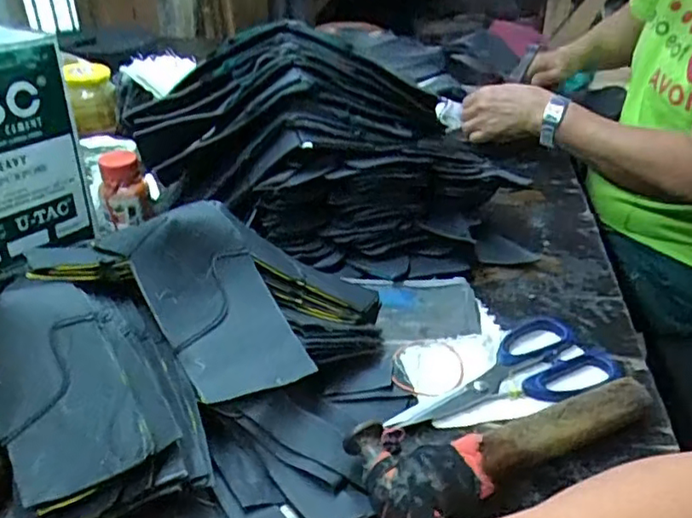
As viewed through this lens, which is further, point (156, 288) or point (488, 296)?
point (488, 296)

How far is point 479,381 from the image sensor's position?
481 mm

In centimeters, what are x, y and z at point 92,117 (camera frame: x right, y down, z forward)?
(-33.7, -18.9, 83.3)

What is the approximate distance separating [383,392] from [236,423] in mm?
112

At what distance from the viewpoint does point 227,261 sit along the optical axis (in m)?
0.479

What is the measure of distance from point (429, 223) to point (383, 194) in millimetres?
56

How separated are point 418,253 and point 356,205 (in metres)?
0.080

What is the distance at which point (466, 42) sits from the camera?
1286 mm

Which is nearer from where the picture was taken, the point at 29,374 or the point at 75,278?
the point at 29,374

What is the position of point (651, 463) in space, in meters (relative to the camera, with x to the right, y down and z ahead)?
(0.167, 0.112, 0.342)

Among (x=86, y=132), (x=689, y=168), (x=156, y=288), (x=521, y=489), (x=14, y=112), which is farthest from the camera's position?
(x=86, y=132)

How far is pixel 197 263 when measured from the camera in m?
0.471

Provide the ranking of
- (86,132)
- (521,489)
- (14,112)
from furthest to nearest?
(86,132), (14,112), (521,489)

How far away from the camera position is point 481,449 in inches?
15.79

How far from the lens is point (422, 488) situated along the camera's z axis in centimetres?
36.8

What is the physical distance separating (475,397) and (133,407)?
24.5 centimetres

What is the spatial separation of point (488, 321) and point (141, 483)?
320 mm

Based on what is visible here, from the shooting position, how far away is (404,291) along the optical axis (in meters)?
0.581

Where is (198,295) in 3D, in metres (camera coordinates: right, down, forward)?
(-0.109, 0.027, 0.466)

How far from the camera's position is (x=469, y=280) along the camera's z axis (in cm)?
62.0

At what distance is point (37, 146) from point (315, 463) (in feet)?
1.236

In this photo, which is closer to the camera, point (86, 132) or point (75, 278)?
point (75, 278)

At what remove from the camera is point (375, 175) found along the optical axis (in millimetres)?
639
